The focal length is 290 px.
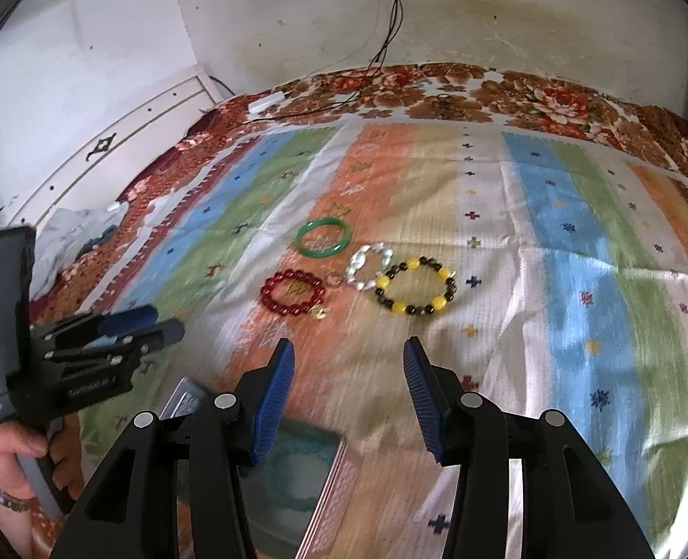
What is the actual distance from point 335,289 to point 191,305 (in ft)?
0.630

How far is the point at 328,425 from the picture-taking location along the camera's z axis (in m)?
0.218

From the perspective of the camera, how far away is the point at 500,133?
511 mm

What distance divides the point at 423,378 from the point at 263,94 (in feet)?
3.916

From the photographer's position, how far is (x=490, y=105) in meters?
0.606

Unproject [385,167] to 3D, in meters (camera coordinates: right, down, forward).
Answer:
(0.072, -0.196, 0.475)

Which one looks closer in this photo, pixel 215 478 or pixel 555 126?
pixel 215 478

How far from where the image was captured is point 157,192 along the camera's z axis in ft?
2.099

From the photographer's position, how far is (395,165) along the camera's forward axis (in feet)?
1.541

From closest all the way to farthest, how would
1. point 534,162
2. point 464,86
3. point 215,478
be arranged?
point 215,478, point 534,162, point 464,86

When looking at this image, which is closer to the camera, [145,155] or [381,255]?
[381,255]

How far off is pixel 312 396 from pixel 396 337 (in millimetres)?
96

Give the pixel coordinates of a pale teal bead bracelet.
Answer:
[292, 475]

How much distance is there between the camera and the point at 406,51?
73.9 cm

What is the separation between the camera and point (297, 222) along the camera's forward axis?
1.360ft

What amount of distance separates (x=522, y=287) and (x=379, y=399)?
185 millimetres

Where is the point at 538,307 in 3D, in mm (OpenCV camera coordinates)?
(197, 29, 244)

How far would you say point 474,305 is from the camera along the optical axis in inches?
10.38
